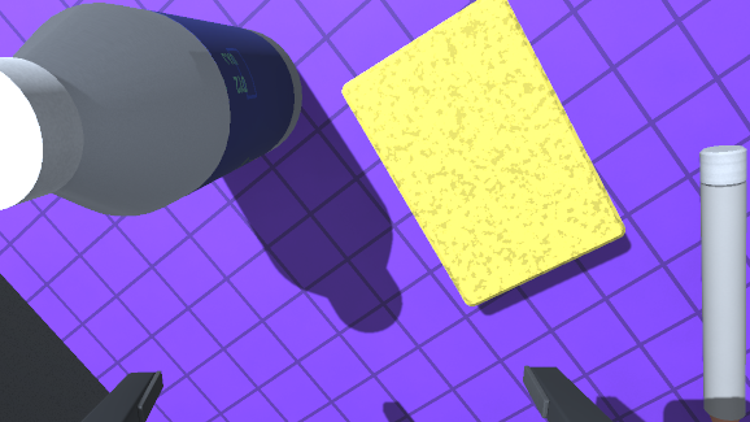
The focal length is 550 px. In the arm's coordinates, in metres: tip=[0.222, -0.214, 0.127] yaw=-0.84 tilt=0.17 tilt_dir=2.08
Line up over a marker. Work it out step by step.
Marker: pixel (724, 285)
Where the gripper would land: (385, 231)
Error right in the picture ≈ 0.145 m
Error up in the picture ≈ -0.014 m
Picture right, in the arm's axes = (cos(yaw), sin(yaw)) = (cos(-0.84), sin(-0.84)) = (0.667, -0.745)
Picture up, in the arm's axes = (-sin(yaw), cos(yaw)) = (0.745, 0.667)
Move = error right × picture right + error up × picture up = 0.145 × (0.667, -0.745) + (-0.014) × (0.745, 0.667) = (0.086, -0.117) m
Goal = tip + move = (0.222, -0.214) + (0.086, -0.117) = (0.308, -0.331) m
Length of the move = √(0.086² + (-0.117)²) = 0.145 m
Lined up before the move (within 0.02 m)? 0.145 ≥ 0.02, so no
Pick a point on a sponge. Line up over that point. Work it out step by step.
Sponge: pixel (484, 152)
Where the gripper would land: (385, 231)
Error right in the picture ≈ 0.042 m
Error up in the picture ≈ 0.043 m
Picture right, in the arm's axes = (cos(yaw), sin(yaw)) = (cos(-0.84), sin(-0.84)) = (0.667, -0.745)
Picture up, in the arm's axes = (-sin(yaw), cos(yaw)) = (0.745, 0.667)
Move = error right × picture right + error up × picture up = 0.042 × (0.667, -0.745) + 0.043 × (0.745, 0.667) = (0.060, -0.003) m
Goal = tip + move = (0.222, -0.214) + (0.060, -0.003) = (0.282, -0.217) m
Length of the move = √(0.060² + (-0.003)²) = 0.060 m
Lined up before the move (within 0.02 m)? 0.060 ≥ 0.02, so no
